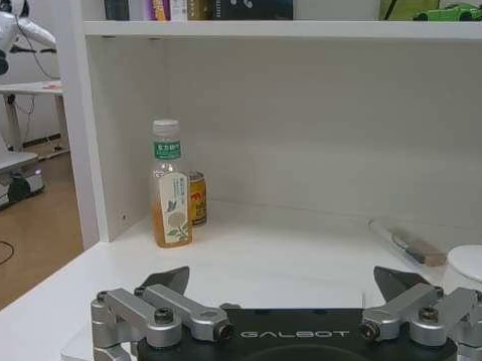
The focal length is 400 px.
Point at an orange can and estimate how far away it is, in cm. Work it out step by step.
Location: (201, 185)
Edges: (197, 172), (199, 225)
Size in the image = sqrt((199 - 197)^2 + (225 - 172)^2) = 53 px
Actual size ≈ 9.7 cm
Depth = focal length * actual size / size in the image = 400 * 9.7 / 53 = 73.2 cm
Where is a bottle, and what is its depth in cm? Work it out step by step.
Location: (170, 183)
Edges: (167, 120), (173, 247)
Size in the image = sqrt((173 - 167)^2 + (247 - 120)^2) = 127 px
Actual size ≈ 20.3 cm
Depth = focal length * actual size / size in the image = 400 * 20.3 / 127 = 63.9 cm
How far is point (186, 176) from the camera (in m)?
0.622
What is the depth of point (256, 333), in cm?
13.3
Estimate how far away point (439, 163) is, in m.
0.711
